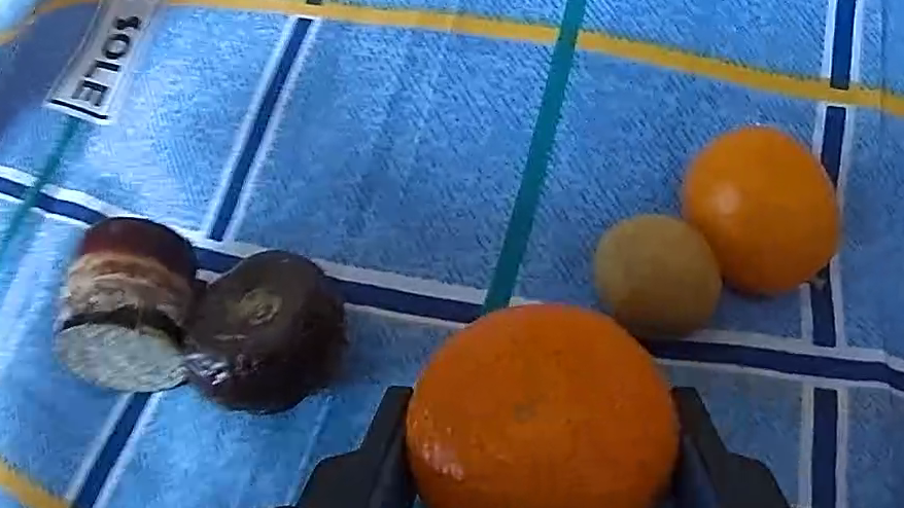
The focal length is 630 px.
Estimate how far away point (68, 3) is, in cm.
18.9
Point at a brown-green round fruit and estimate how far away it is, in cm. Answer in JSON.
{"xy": [658, 280], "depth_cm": 12.9}
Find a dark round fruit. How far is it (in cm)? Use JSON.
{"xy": [269, 327], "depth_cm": 11.7}
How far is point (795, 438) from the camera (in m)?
0.12
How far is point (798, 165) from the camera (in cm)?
13.2
